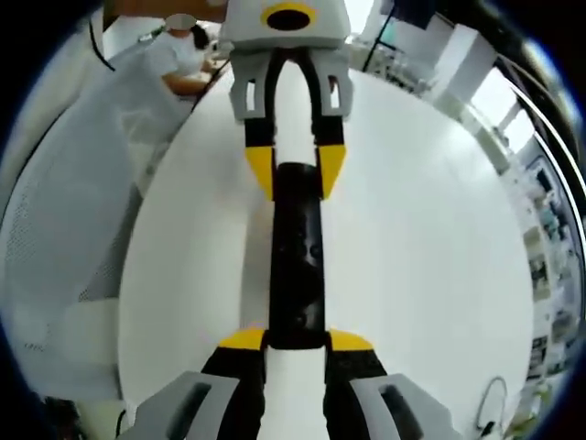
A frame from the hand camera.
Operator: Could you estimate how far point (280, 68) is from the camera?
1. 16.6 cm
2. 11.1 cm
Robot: 2
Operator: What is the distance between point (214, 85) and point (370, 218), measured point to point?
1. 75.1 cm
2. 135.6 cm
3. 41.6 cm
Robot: 3
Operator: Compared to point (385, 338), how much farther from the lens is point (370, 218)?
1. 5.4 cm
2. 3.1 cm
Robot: 1
